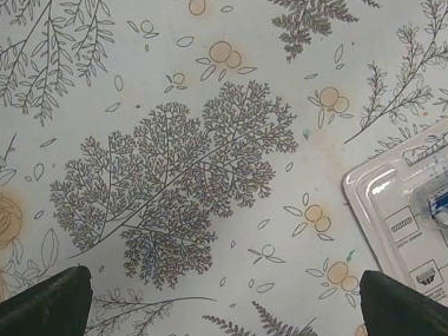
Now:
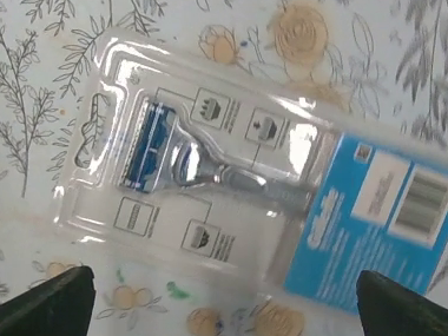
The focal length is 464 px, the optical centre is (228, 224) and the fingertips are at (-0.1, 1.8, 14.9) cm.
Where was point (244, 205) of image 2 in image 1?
out of view
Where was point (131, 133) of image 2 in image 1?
out of view
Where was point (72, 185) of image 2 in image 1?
[384, 167]
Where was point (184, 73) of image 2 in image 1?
out of view
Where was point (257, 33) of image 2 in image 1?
out of view
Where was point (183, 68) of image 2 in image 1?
out of view
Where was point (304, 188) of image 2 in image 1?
out of view
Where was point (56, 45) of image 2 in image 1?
out of view
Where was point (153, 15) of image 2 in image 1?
out of view
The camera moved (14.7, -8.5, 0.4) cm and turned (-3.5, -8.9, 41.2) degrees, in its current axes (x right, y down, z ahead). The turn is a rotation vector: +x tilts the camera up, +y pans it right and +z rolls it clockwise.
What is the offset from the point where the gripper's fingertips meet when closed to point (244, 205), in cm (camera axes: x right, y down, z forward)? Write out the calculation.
In image 1: out of view, so can't triangulate
Estimated depth ≈ 23.4 cm
Right of the camera = (x − centre x) × depth / focal length = (244 − 228) × 23.4 / 464 = 0.8 cm
Down from the camera = (y − centre y) × depth / focal length = (205 − 224) × 23.4 / 464 = -1.0 cm
Offset = (right, down, depth) − fingertips = (0.8, -1.0, 23.4) − (-0.1, 1.8, 14.9) = (0.9, -2.8, 8.5) cm
Would the fingertips close on that exact spot? no
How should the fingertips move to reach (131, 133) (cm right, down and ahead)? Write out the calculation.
In image 1: out of view, so can't triangulate
Estimated depth ≈ 22.3 cm
Right of the camera = (x − centre x) × depth / focal length = (131 − 228) × 22.3 / 464 = -4.7 cm
Down from the camera = (y − centre y) × depth / focal length = (133 − 224) × 22.3 / 464 = -4.4 cm
Offset = (right, down, depth) − fingertips = (-4.7, -4.4, 22.3) − (-0.1, 1.8, 14.9) = (-4.6, -6.2, 7.4) cm
Would the fingertips close on that exact spot? no
